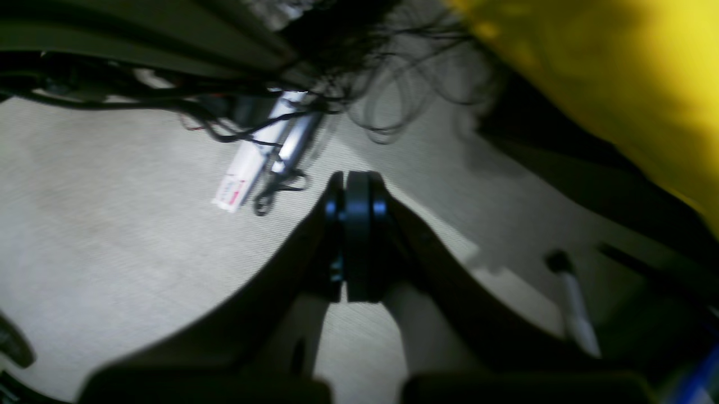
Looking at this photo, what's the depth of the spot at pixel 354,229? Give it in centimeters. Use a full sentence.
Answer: In camera coordinates, the spot at pixel 354,229 has a depth of 9.2 centimeters.
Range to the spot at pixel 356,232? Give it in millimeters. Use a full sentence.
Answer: The spot at pixel 356,232 has a depth from the camera of 92 millimeters.
